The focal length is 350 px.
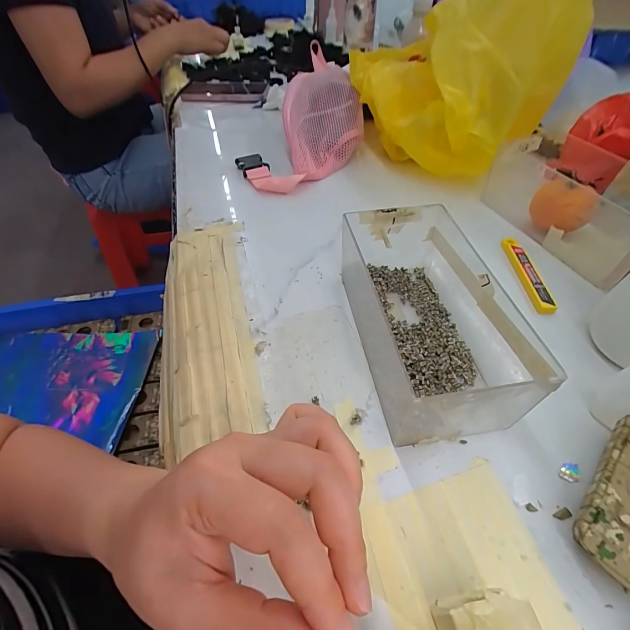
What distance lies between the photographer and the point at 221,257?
36.6 cm

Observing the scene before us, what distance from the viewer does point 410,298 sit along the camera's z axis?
1.056 feet

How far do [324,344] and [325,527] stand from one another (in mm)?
175

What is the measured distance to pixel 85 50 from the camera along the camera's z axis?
24.47 inches

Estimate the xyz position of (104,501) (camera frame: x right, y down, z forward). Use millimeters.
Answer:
(-111, 98, 184)

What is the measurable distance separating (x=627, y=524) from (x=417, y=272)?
230mm

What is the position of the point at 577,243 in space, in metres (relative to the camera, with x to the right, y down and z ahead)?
(0.261, -0.071, 0.350)

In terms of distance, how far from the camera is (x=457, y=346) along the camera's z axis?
0.28 meters

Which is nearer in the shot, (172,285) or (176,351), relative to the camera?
(176,351)

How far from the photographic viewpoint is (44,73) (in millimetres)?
665

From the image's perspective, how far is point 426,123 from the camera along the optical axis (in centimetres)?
43.1

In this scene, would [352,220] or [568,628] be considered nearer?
[568,628]

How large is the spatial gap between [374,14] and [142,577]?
1083 millimetres

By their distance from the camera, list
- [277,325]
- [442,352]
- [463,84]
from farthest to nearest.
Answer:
[463,84] > [277,325] > [442,352]

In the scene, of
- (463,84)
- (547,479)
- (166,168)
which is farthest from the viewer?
(166,168)

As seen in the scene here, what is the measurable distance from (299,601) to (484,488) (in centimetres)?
15.6

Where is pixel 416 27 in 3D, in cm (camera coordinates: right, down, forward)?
(17.9, -50.6, 61.7)

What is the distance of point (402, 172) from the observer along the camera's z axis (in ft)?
1.64

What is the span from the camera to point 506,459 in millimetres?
232

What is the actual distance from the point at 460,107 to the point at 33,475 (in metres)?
0.51

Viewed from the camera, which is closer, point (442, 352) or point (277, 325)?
point (442, 352)

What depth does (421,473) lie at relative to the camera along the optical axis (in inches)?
8.92

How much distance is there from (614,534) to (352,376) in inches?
6.71
